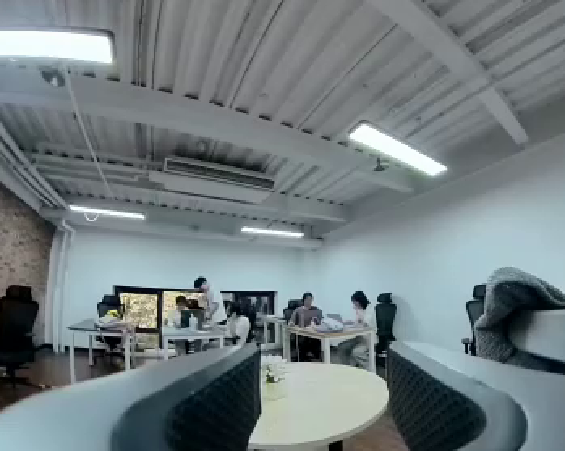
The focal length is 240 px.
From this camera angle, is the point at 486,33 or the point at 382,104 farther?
the point at 382,104

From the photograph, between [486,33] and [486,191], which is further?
[486,191]

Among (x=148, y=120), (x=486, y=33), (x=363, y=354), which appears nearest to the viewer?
(x=486, y=33)

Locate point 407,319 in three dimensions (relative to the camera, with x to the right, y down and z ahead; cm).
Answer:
(191.9, 150.5, 336.3)

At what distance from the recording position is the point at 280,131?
2.568 metres

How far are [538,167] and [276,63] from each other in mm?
3050

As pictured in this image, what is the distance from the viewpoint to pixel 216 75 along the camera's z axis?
197.6 cm

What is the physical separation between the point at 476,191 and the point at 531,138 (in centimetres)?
98.0

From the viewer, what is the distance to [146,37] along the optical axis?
1.578 meters

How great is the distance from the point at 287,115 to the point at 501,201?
108.92 inches

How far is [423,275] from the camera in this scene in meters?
3.221

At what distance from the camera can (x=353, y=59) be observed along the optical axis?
1.723 meters

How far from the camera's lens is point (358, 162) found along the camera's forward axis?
2.954 metres

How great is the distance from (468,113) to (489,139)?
1.974 ft

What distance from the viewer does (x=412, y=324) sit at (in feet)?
10.694

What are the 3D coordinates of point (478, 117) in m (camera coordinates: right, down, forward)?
(2.164, -1.269, 2.080)

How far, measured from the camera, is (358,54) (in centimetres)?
167.1

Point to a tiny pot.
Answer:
(274, 377)
